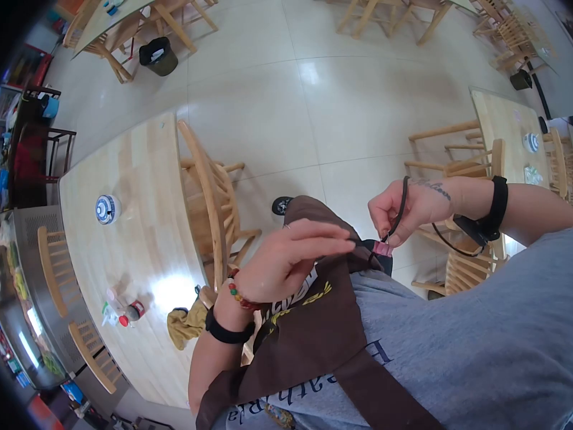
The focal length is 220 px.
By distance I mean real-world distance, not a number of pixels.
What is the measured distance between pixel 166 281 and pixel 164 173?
0.368 meters

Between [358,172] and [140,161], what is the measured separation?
1.239m

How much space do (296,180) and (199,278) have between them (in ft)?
2.950

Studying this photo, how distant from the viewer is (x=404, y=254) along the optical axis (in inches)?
56.66

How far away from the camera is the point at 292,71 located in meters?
1.337

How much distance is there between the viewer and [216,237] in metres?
0.511

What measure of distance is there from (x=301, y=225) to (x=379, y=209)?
106mm

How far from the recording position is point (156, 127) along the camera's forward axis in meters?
0.614

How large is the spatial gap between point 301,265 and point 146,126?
0.736 meters

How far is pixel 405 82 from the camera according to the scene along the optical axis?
137.0 centimetres

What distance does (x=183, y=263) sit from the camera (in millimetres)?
662

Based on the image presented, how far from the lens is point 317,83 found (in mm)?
1331

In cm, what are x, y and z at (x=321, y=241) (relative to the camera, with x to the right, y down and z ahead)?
(3.8, 2.8, 23.7)

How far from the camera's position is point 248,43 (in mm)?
1340

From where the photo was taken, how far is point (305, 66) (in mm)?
1319

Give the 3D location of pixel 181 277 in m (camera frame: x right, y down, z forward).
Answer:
(-0.356, 0.203, 0.661)

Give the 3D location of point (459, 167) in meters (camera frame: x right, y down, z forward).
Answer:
(0.866, -0.253, 0.841)

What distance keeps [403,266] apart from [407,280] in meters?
0.129

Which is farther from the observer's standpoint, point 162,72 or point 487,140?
point 162,72
